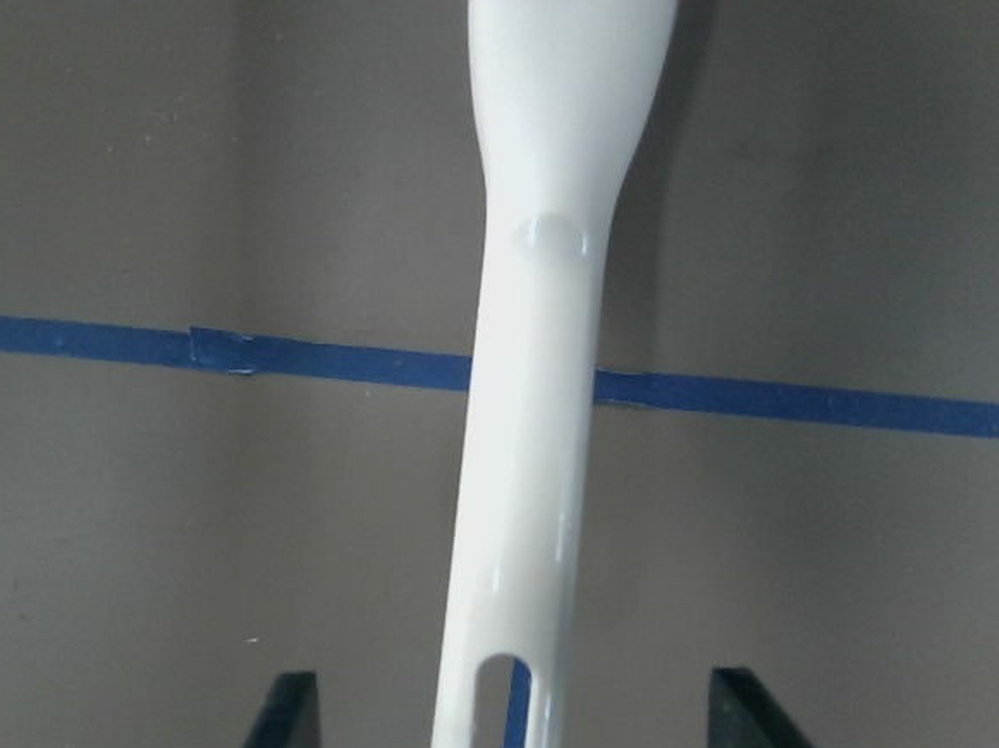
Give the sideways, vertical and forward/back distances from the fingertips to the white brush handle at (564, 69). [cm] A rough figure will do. 1 right, then 12 up, then 1 back
